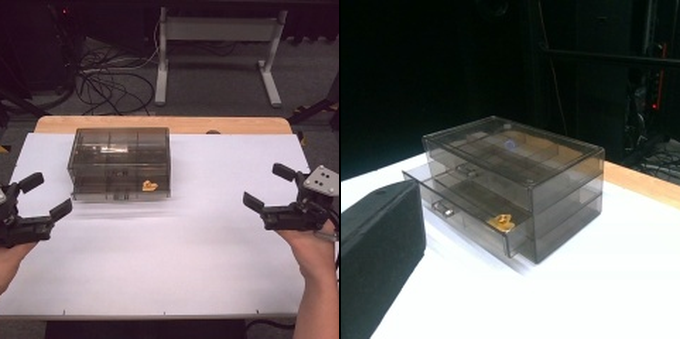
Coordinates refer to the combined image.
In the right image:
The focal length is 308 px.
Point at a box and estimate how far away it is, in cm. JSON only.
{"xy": [513, 187], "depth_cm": 32.7}
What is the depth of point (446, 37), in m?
1.13
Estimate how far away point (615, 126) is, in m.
1.84
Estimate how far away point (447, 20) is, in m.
1.12
